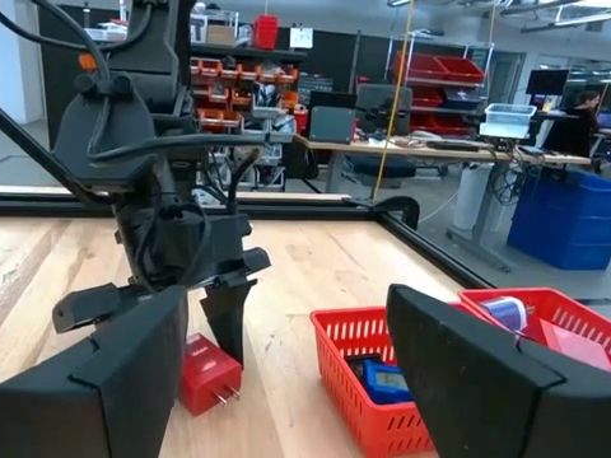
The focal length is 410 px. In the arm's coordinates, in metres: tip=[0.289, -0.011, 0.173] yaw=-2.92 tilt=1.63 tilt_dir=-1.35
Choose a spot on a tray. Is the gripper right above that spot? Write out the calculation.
Tray: at (344, 389)
Spot straight below the gripper: below the image
Error right in the image ≈ 0.072 m
Error up in the image ≈ 0.157 m
Image right, in the arm's axes = (cos(yaw), sin(yaw)) = (cos(-2.92), sin(-2.92)) = (-0.976, -0.220)
Image up, in the arm's axes = (-sin(yaw), cos(yaw)) = (0.220, -0.976)
Move = error right × image right + error up × image up = 0.072 × (-0.976, -0.220) + 0.157 × (0.220, -0.976) = (-0.036, -0.169) m
Target = tip + move = (0.289, -0.011) + (-0.036, -0.169) = (0.253, -0.180) m
Distance to move = √((-0.036)² + (-0.169)²) = 0.173 m
Lined up (within 0.02 m)? 0.173 ≥ 0.02, so no
